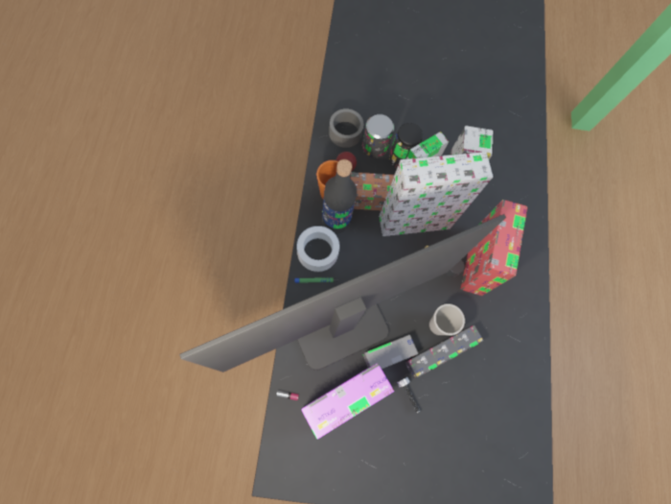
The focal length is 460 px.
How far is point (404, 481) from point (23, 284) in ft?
5.23

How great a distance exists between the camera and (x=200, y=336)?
5.725 feet

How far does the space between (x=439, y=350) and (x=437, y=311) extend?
0.10m

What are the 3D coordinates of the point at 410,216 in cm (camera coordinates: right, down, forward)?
(18.3, -8.6, 110.8)

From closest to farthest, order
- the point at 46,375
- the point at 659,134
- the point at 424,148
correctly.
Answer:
the point at 424,148 → the point at 46,375 → the point at 659,134

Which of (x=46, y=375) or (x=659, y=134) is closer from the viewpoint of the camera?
(x=46, y=375)

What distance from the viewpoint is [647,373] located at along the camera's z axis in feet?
5.89

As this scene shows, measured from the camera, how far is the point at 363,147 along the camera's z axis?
1.28 meters

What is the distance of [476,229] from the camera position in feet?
2.55

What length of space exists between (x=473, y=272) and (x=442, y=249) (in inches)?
14.25

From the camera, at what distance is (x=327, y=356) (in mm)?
1109

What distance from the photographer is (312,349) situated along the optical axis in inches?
43.79

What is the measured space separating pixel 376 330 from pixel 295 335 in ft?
0.79

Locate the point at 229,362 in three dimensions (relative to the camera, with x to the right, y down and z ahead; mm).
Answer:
(-215, 224, 927)

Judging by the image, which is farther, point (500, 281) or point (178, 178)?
point (178, 178)

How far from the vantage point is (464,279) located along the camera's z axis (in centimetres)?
118.0

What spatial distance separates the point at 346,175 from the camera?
0.95m
